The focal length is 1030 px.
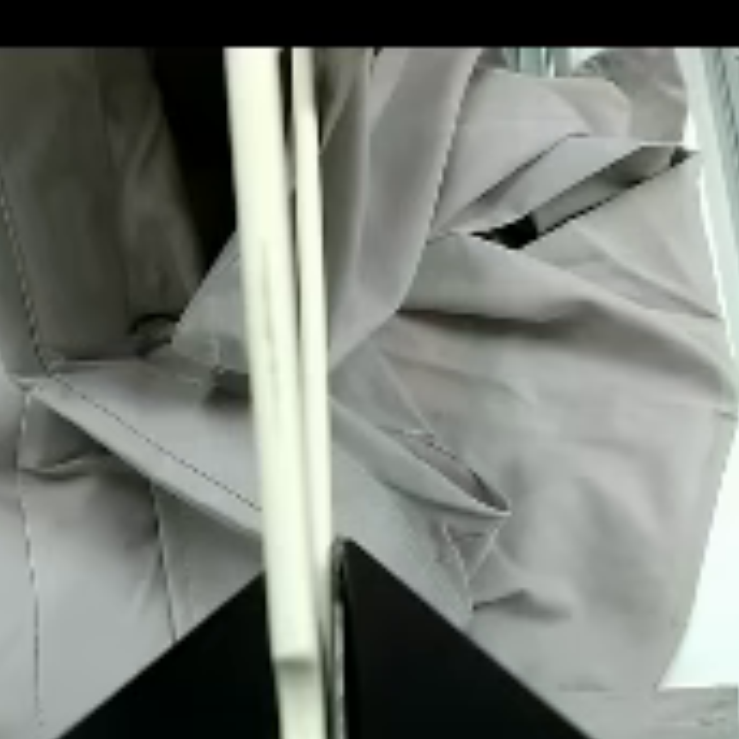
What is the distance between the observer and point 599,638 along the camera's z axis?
13.93 inches

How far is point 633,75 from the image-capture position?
47.5cm

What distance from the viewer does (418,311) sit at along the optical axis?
1.283 feet

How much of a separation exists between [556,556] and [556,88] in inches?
8.22

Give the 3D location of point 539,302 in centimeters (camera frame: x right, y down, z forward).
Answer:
(6.5, -2.5, 40.4)

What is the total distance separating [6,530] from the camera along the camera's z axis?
0.933 feet

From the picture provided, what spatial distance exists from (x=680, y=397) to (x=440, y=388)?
97 mm

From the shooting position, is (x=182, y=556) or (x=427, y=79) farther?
(x=427, y=79)

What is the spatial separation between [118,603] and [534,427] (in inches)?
6.71

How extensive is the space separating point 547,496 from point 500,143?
14.4 centimetres

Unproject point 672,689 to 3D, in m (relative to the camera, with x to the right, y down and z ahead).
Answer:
(0.103, 0.109, 0.352)

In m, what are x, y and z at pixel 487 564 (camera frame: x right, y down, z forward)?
(0.040, 0.067, 0.355)

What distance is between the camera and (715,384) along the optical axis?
410 millimetres

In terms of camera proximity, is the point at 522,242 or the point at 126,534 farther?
the point at 522,242

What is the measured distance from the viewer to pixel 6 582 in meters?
0.277

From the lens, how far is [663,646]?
0.360 metres

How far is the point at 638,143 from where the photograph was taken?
0.437m

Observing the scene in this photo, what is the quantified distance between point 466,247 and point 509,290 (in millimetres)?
23

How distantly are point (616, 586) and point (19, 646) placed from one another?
20.3 centimetres

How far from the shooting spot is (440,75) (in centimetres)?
40.9
